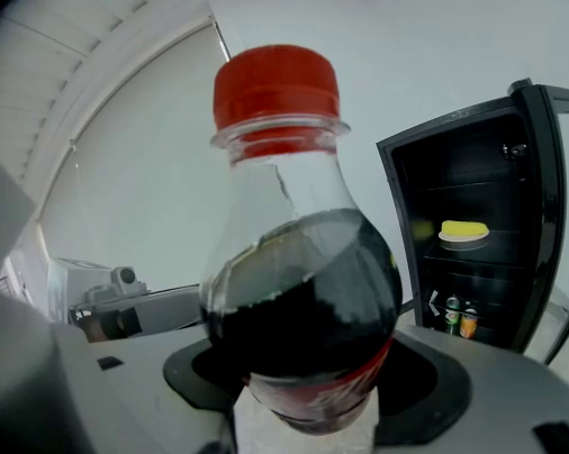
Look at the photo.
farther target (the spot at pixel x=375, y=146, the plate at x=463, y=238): the spot at pixel x=375, y=146
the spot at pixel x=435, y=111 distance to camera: 62.6cm
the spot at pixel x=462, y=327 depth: 37.5cm
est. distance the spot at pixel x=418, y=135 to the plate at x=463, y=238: 38.4cm
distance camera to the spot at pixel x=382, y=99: 68.4cm
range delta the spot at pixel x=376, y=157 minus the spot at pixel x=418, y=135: 45.8cm
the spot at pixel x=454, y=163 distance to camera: 41.1cm
